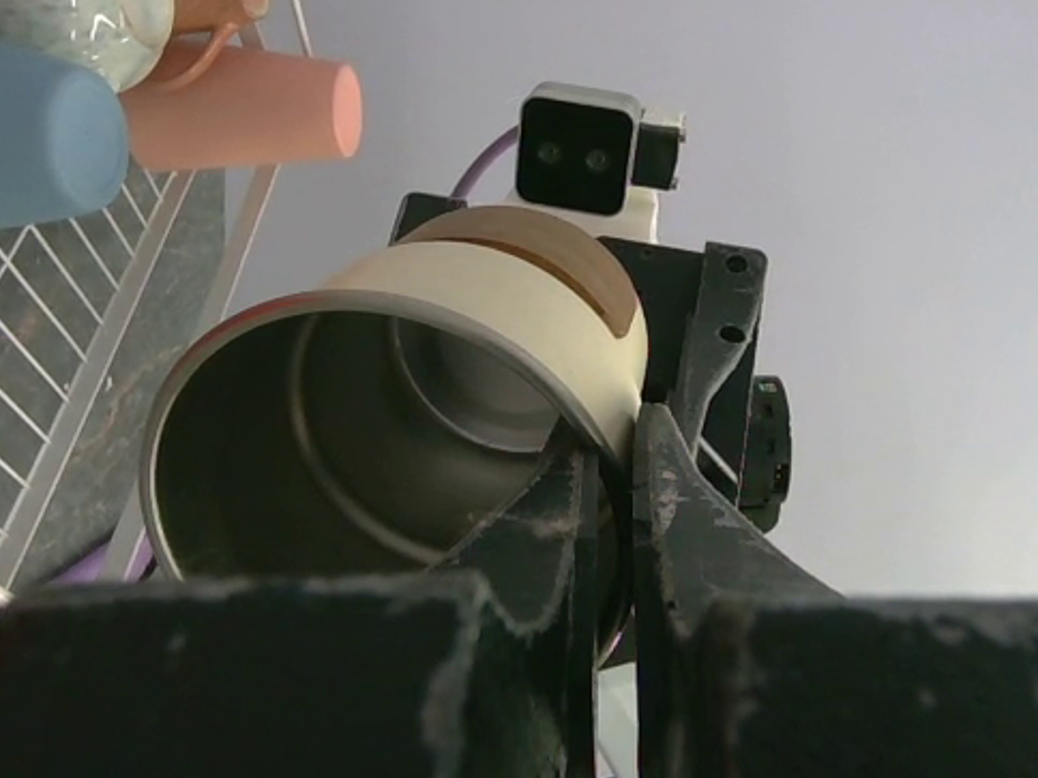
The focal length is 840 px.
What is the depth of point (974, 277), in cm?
84.5
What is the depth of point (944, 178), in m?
0.835
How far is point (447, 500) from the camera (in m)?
0.174
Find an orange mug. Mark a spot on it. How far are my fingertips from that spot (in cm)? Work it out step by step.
Where the fingertips would meet: pixel (617, 413), depth: about 14.9 cm
Orange mug: pixel (262, 108), depth: about 51.0 cm
Forward = object depth - fingertip depth = 51.0 - 14.9 = 36.1 cm
Right of the fingertips: about -22.3 cm
Down from the fingertips: about -14.0 cm
Total distance = sqrt(forward^2 + right^2 + down^2) = sqrt(36.1^2 + (-22.3)^2 + (-14.0)^2) = 44.7 cm
